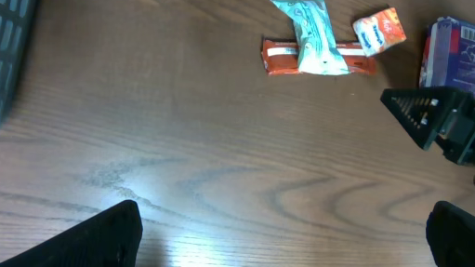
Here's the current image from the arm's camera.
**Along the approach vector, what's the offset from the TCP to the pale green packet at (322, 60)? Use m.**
The approach-axis offset between the TCP and the pale green packet at (322, 60) is 0.296 m.

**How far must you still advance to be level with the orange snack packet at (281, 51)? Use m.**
Along where the gripper points, the separation between its tips and the orange snack packet at (281, 51) is 0.326 m.

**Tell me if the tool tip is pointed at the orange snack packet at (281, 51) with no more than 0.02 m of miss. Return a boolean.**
false

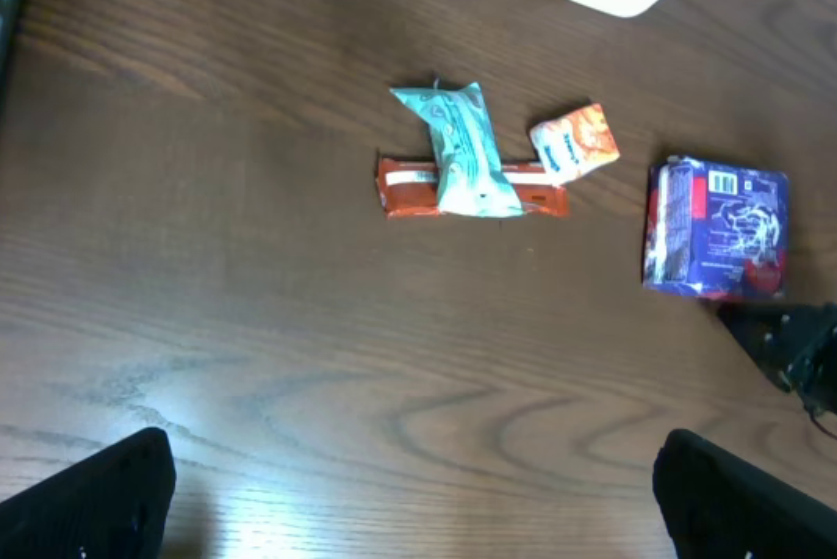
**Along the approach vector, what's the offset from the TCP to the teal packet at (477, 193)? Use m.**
The approach-axis offset between the TCP and the teal packet is 0.296 m.

